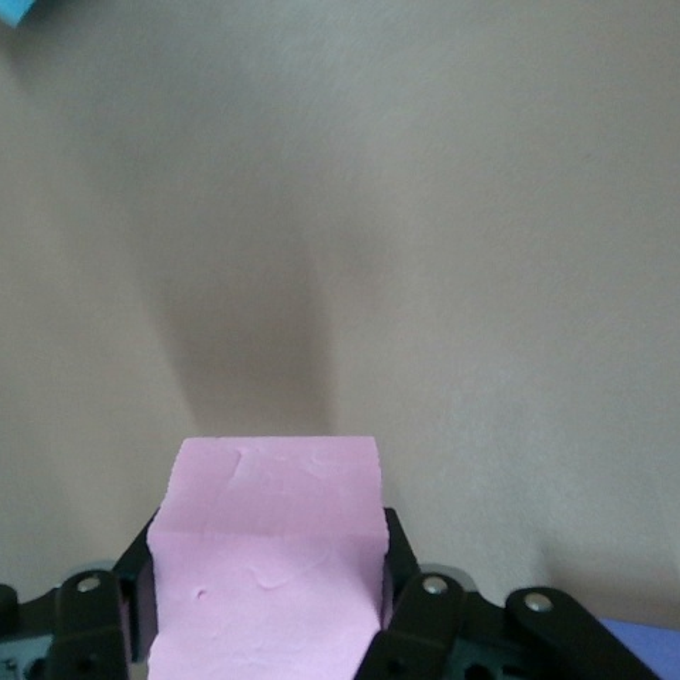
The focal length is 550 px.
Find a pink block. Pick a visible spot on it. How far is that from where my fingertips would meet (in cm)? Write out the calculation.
Where the fingertips would meet: pixel (276, 553), depth ~ 16.4 cm
Pink block: pixel (269, 530), depth ~ 12.9 cm
Forward = object depth - fingertip depth = 12.9 - 16.4 = -3.5 cm
Right of the fingertips ~ 0.1 cm
Down from the fingertips ~ -1.9 cm
Straight-line distance = sqrt(forward**2 + right**2 + down**2) = sqrt((-3.5)**2 + 0.1**2 + (-1.9)**2) = 4.0 cm
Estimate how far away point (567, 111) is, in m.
0.226
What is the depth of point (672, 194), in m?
0.227
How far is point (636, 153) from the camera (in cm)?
22.6
